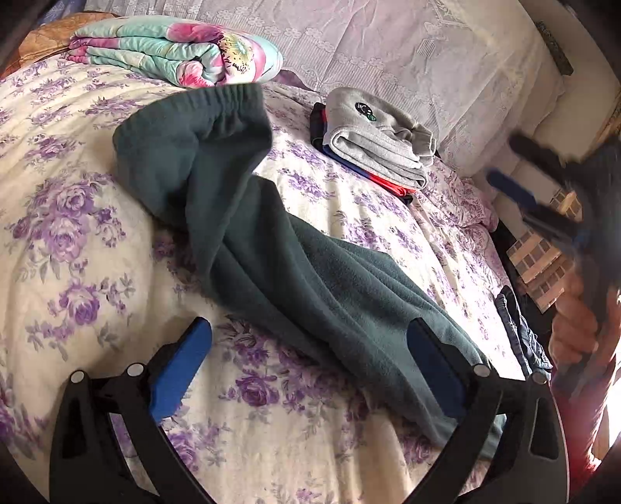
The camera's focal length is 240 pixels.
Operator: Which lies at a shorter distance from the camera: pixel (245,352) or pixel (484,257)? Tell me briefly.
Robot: Of pixel (484,257) and pixel (245,352), the one nearer the lens is pixel (245,352).
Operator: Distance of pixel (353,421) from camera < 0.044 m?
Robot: No.
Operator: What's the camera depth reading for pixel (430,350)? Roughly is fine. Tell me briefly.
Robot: Relative to the camera, pixel (430,350) sits at a depth of 0.08 m.
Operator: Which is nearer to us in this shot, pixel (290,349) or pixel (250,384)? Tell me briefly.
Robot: Of pixel (290,349) and pixel (250,384), the camera is closer to pixel (250,384).
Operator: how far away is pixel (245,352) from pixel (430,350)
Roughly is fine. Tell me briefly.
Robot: The direct distance between pixel (430,350) and pixel (245,352) works out to 0.09 m.
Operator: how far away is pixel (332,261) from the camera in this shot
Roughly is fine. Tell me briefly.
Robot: The distance from the camera to pixel (332,261) is 0.16 m.
